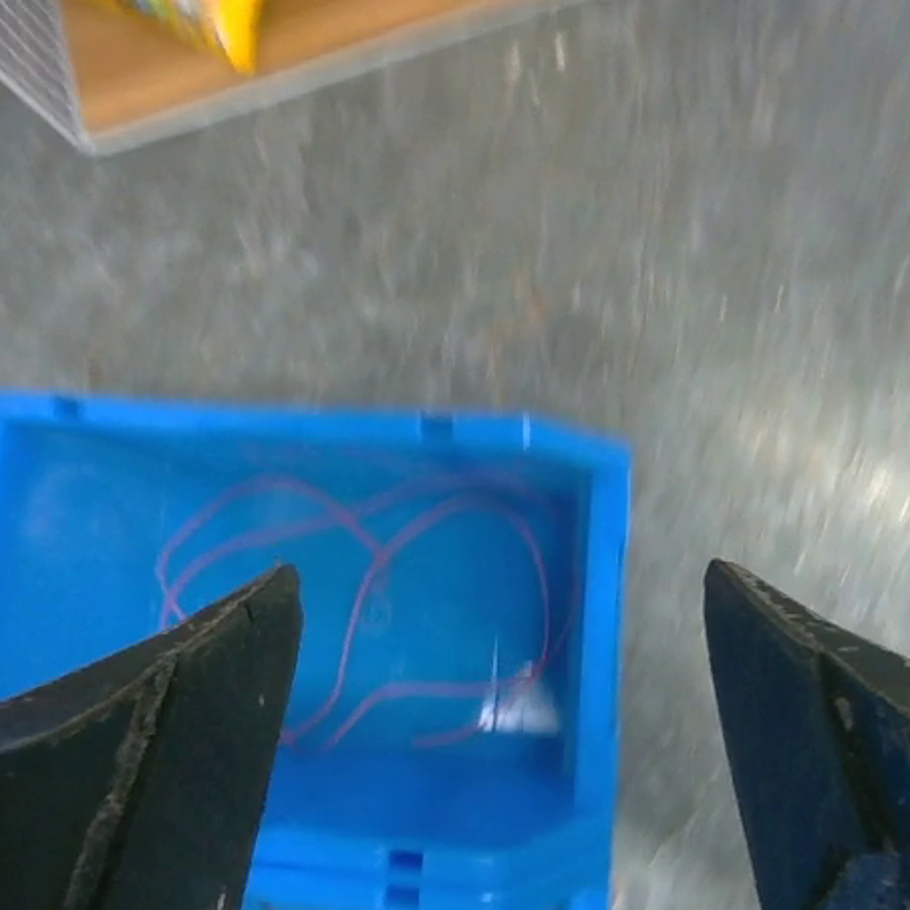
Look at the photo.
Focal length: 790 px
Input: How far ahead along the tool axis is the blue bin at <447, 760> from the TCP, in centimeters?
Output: 5.2 centimeters.
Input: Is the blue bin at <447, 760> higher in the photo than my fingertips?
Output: No.
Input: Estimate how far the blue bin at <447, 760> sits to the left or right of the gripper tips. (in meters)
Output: Left 0.026 meters.
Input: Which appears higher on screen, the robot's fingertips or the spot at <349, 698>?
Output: The robot's fingertips.
